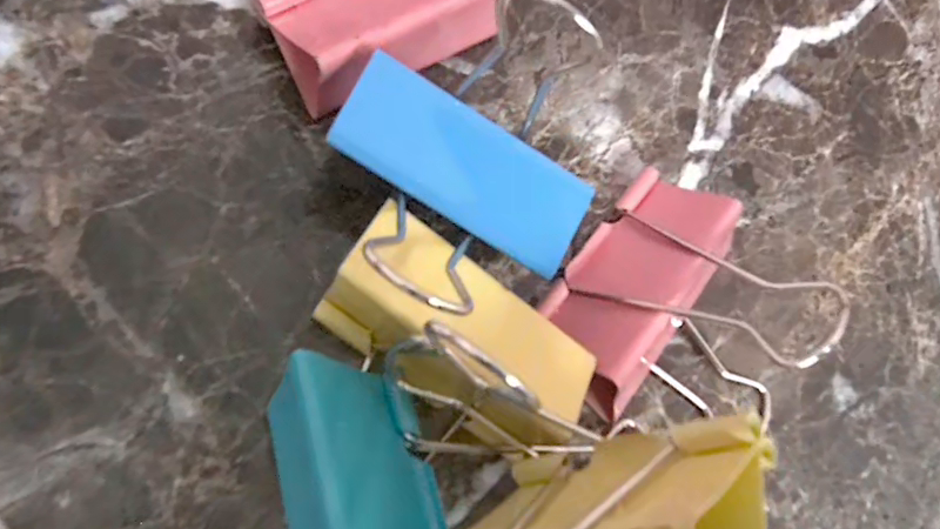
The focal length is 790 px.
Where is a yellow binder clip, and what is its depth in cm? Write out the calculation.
Location: (405, 267)
Endpoints: (348, 254), (574, 421)
Apparent size = sqrt((574 - 348)^2 + (421 - 254)^2) = 281 px
Physical size ≈ 5.0 cm
Depth = focal length * physical size / apparent size = 790 * 5.0 / 281 = 14.1 cm
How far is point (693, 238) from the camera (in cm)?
17.7
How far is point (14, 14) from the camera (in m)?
0.156
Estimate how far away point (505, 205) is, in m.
0.155
